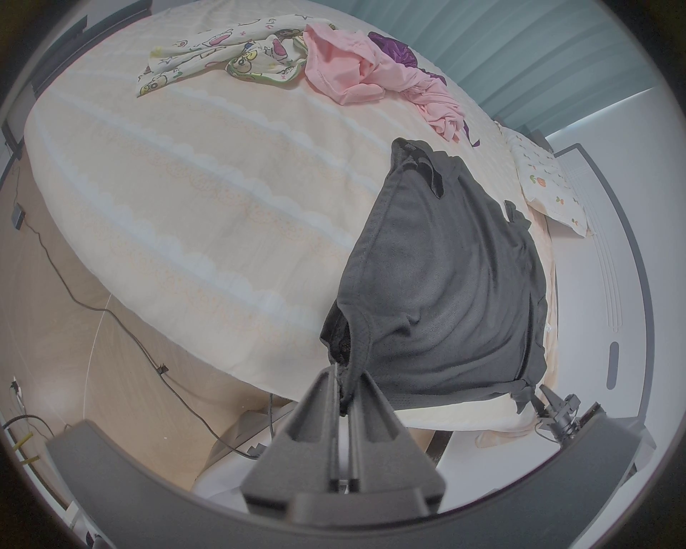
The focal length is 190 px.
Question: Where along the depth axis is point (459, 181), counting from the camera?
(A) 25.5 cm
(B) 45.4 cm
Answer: A

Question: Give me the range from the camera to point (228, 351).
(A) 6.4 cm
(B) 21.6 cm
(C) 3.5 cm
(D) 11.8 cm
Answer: D

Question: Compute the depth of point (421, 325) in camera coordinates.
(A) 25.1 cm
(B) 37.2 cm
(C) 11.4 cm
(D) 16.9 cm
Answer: D

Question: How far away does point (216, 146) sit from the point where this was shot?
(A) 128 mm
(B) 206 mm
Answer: A

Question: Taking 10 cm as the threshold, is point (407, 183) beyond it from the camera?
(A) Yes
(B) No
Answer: A

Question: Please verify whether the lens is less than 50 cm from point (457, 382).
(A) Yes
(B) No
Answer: A

